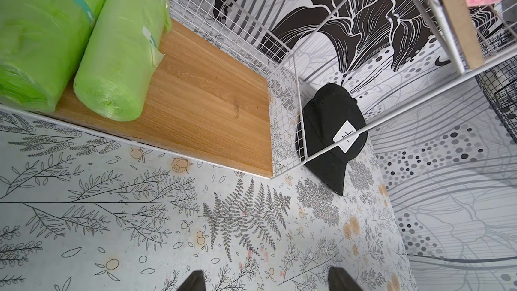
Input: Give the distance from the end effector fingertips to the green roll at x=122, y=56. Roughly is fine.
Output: 200 millimeters.
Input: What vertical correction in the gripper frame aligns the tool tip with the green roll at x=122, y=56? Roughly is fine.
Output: 85 millimeters up.
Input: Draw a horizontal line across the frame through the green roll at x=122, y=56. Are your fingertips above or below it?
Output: Below.
